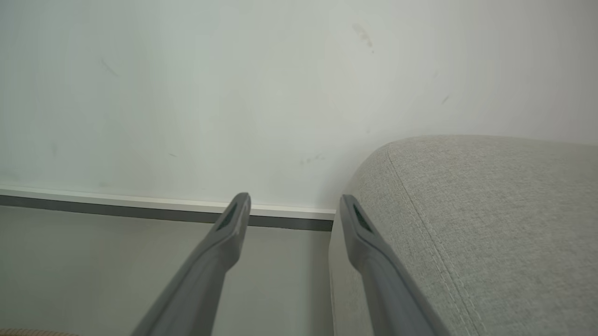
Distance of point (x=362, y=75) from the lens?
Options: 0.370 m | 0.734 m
0.370 m

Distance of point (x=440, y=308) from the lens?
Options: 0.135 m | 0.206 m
0.135 m

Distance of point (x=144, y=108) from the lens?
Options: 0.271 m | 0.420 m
0.420 m

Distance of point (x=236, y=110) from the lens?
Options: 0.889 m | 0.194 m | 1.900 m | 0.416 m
0.416 m

